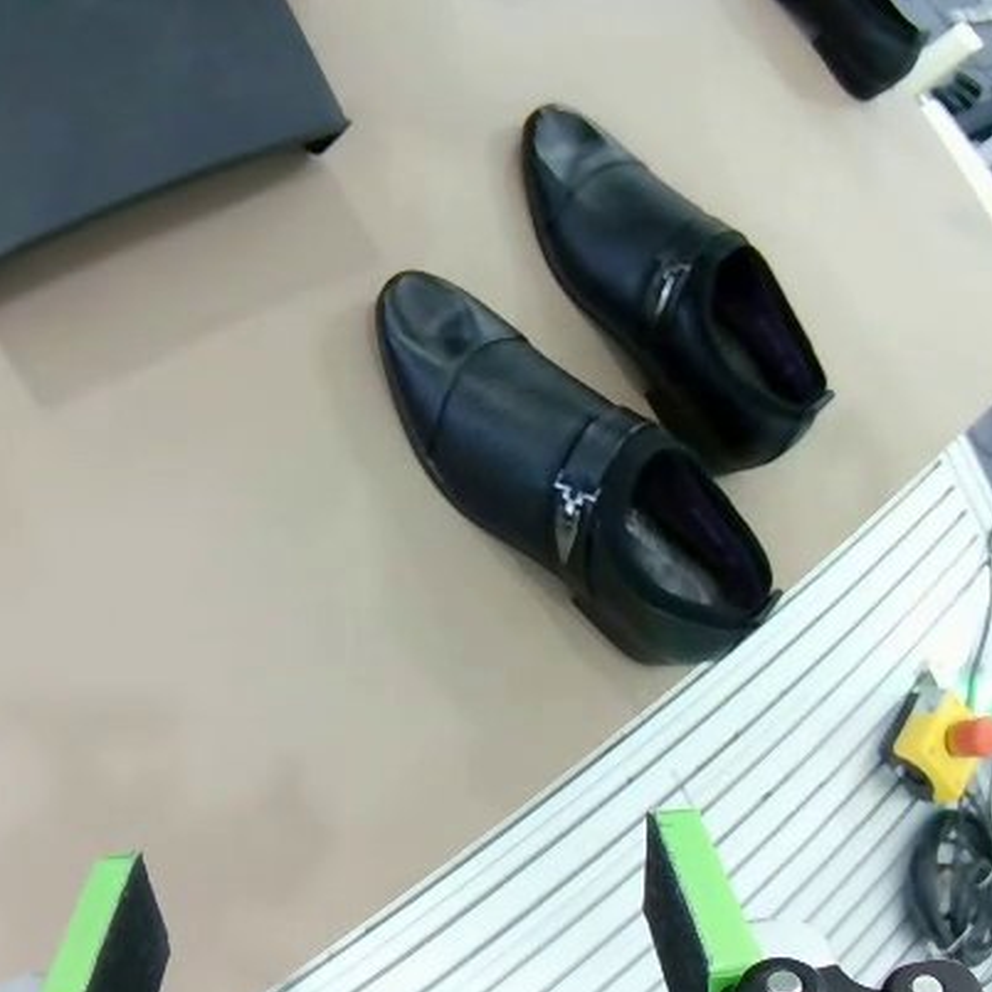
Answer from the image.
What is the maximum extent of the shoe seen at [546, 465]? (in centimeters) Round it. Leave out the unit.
26

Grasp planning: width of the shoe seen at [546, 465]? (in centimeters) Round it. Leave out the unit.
9

